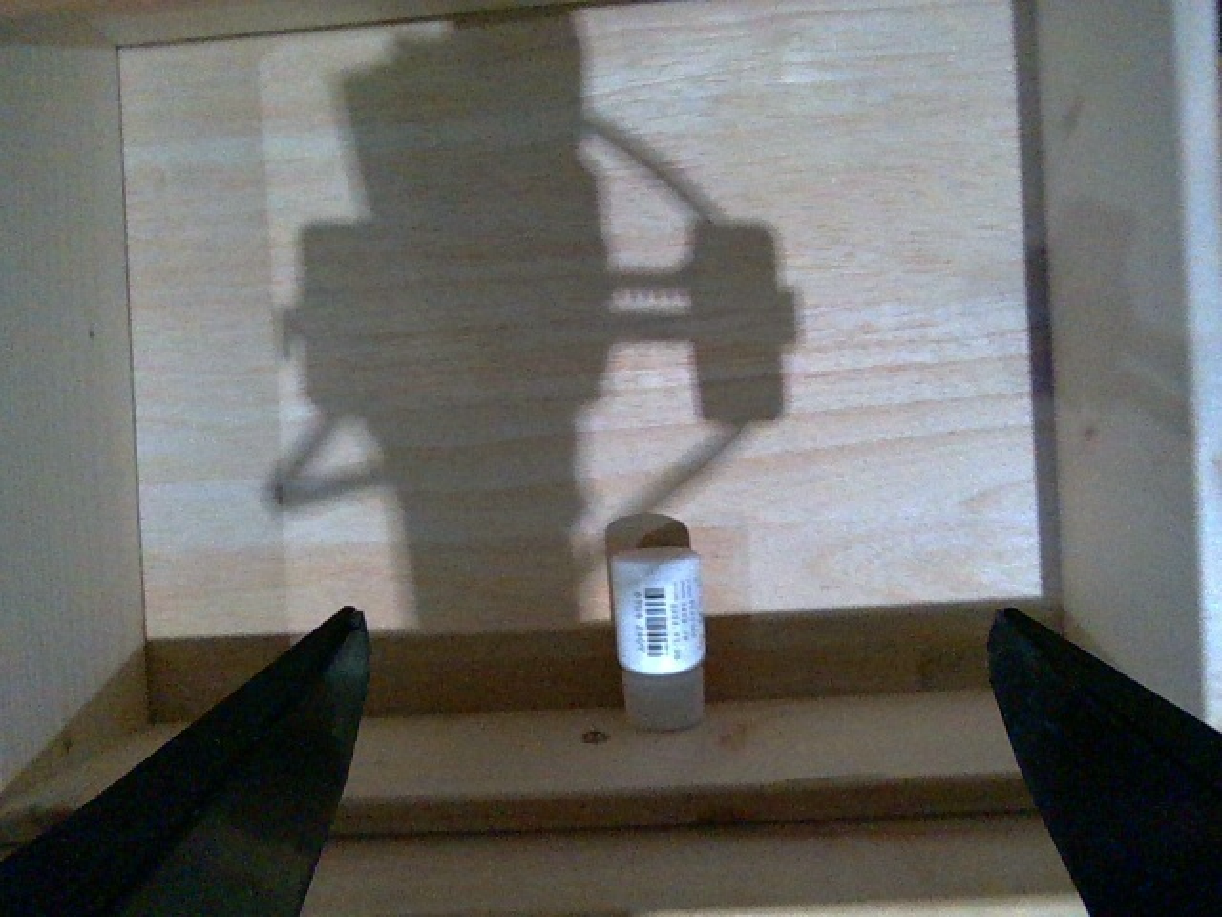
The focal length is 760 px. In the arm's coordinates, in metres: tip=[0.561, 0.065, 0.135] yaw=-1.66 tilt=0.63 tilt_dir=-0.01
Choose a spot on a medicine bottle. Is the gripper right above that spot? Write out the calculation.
Medicine bottle: pixel (659, 640)
Going straight down, the gripper lands at: (659, 585)
Offset right in the image ~ 0.000 m
Offset up in the image ~ -0.018 m
Image right, in the arm's axes = (cos(yaw), sin(yaw)) = (cos(-1.66), sin(-1.66)) = (-0.089, -0.996)
Image up, in the arm's axes = (-sin(yaw), cos(yaw)) = (0.996, -0.089)
Move = offset right * image right + offset up * image up = 0.000 * (-0.089, -0.996) + (-0.018) * (0.996, -0.089) = (-0.018, 0.002) m
Goal = tip + move = (0.561, 0.065) + (-0.018, 0.002) = (0.543, 0.067) m
Length of the move = sqrt((-0.018)**2 + 0.002**2) = 0.018 m
Lined up (within 0.02 m)? 0.018 < 0.02, so yes
